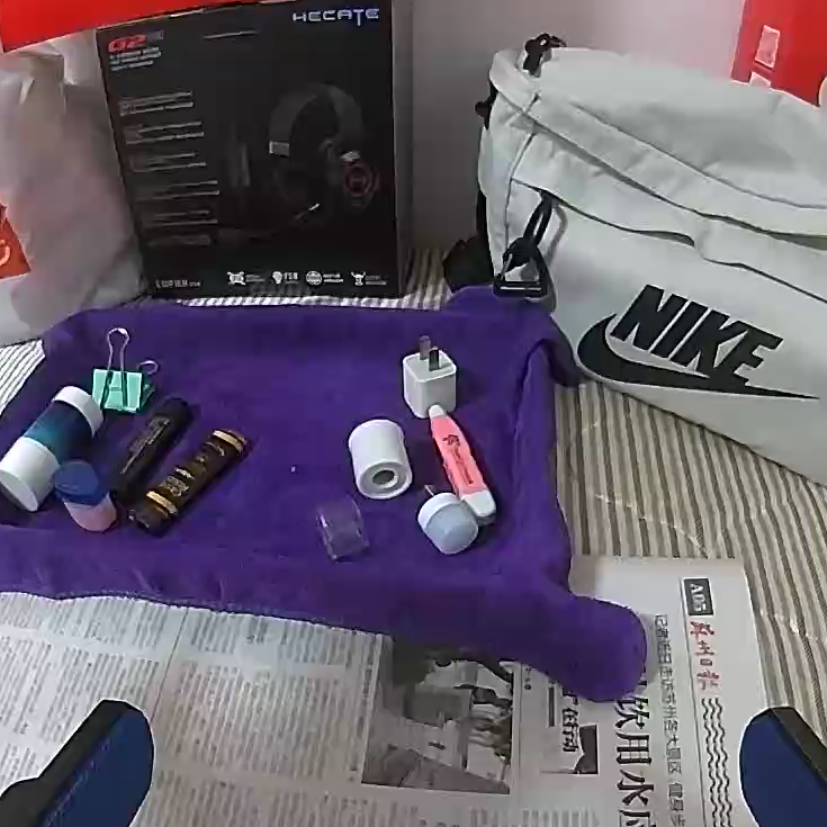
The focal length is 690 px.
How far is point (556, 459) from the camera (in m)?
0.389
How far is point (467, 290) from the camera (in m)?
0.438
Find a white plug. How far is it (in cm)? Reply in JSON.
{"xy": [428, 380], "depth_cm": 38.7}
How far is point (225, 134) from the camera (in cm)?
40.6
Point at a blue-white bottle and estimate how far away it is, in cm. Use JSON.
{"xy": [46, 446], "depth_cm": 34.9}
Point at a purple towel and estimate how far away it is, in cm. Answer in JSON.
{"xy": [275, 376], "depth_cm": 43.3}
